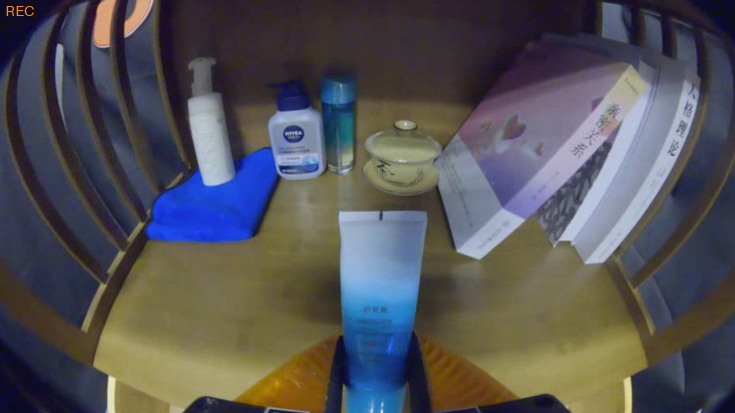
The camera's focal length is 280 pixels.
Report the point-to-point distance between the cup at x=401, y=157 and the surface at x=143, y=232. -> Approximately 30.0 centimeters
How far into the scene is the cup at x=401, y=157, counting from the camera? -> Approximately 27.6 centimeters
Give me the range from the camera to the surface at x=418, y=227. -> Approximately 10.9 centimeters
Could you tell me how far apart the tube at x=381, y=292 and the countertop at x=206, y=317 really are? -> Approximately 16.6 centimeters
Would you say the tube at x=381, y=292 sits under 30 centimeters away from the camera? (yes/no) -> Yes
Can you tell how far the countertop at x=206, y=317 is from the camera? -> Approximately 18.2 centimeters
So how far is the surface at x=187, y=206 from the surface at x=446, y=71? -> Approximately 33.1 centimeters
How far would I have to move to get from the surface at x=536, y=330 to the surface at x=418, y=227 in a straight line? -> Approximately 16.7 centimeters
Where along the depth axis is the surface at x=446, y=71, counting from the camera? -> Approximately 27.9 centimeters
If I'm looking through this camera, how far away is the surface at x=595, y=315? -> Approximately 17.5 centimeters
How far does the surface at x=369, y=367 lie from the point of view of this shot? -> Approximately 10.8 centimeters
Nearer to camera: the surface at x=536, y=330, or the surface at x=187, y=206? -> The surface at x=536, y=330
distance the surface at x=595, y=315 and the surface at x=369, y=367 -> Approximately 22.2 centimeters
